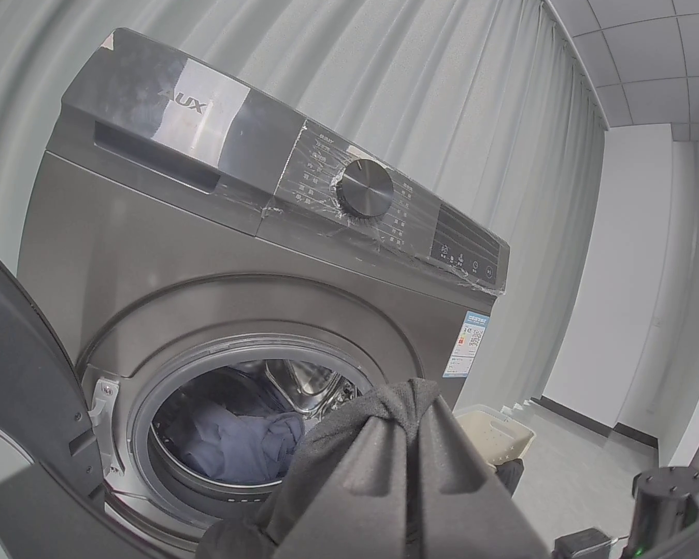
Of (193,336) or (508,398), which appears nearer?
(193,336)

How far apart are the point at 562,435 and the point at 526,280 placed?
1260mm

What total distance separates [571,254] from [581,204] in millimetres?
475

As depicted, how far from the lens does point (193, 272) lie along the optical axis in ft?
0.75

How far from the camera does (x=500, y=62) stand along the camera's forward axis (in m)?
0.97

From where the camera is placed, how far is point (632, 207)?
62.84 inches

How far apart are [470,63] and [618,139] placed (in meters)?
2.56

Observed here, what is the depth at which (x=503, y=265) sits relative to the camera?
398 millimetres

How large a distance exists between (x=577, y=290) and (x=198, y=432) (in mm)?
2756

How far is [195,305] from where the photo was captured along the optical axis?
0.25 metres

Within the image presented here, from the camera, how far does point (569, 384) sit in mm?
1803

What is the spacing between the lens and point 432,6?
0.76m

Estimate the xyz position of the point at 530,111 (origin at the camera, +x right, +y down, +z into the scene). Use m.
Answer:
(1.012, -0.968, 1.136)

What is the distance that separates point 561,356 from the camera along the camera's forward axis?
1924 mm

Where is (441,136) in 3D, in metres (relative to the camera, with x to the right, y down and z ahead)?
(0.346, -0.561, 0.918)

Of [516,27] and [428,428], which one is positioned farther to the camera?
[516,27]

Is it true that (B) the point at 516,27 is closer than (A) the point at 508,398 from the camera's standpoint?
Yes

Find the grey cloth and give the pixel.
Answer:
(354, 434)
